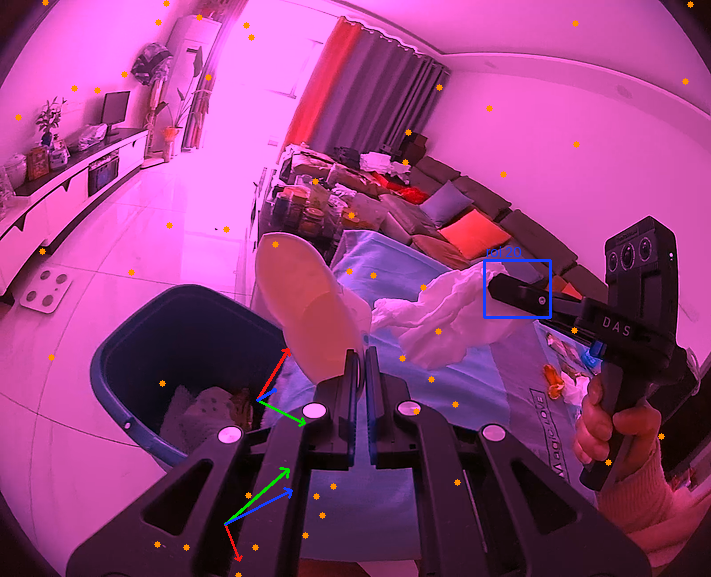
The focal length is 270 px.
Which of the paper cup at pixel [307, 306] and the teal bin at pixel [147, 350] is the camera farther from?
The teal bin.
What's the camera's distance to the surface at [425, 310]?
7.4 inches.
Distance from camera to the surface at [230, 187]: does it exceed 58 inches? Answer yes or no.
Yes.
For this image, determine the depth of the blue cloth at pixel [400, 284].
14.4 inches.
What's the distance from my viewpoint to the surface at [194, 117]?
89.7 inches.
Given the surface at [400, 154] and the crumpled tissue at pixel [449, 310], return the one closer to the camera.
The crumpled tissue at pixel [449, 310].
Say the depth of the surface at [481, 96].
92.6 inches.
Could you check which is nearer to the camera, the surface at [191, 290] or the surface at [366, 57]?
The surface at [191, 290].
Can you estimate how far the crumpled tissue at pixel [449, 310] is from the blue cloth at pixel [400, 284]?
7.4 inches.
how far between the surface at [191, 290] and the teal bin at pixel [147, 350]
3.5 inches.
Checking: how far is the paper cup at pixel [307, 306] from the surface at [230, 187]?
97.8 inches.
